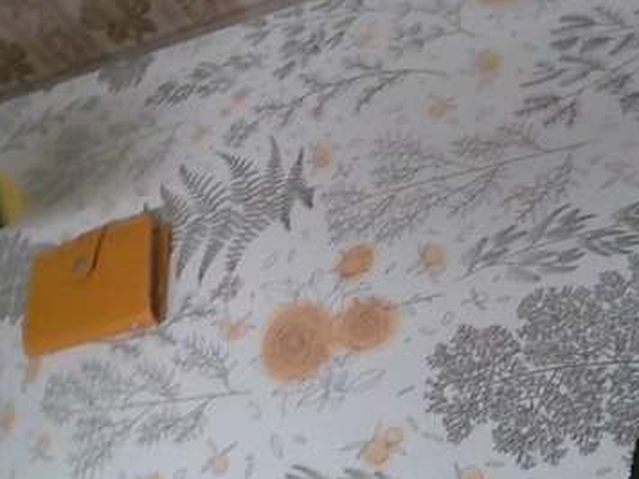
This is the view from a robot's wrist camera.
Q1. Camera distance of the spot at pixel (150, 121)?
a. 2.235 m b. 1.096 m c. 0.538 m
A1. c.

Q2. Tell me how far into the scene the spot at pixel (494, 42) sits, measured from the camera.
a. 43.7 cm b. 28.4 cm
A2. a.

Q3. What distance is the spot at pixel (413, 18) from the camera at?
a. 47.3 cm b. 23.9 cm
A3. a.

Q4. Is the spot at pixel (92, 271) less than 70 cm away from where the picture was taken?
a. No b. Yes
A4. b.

